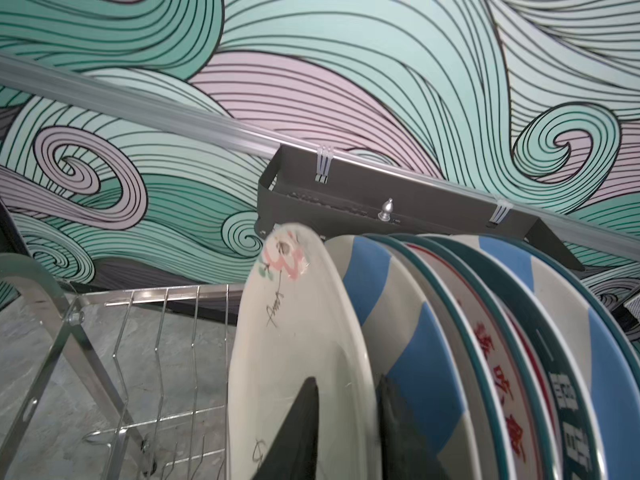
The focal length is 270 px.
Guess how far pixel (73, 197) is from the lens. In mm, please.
~514 mm
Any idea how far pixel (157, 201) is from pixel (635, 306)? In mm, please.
~847 mm
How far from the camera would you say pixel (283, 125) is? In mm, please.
~396 mm
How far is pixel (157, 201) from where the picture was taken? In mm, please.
~500 mm
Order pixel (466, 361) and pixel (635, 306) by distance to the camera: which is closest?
pixel (466, 361)
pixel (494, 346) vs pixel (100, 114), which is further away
pixel (100, 114)
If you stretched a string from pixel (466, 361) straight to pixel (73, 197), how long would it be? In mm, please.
~645 mm
